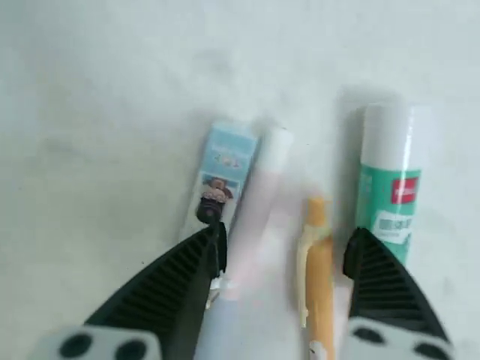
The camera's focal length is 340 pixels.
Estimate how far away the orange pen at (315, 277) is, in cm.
12.9
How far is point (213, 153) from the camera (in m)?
0.116
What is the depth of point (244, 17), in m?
0.109
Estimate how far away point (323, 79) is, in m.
0.115
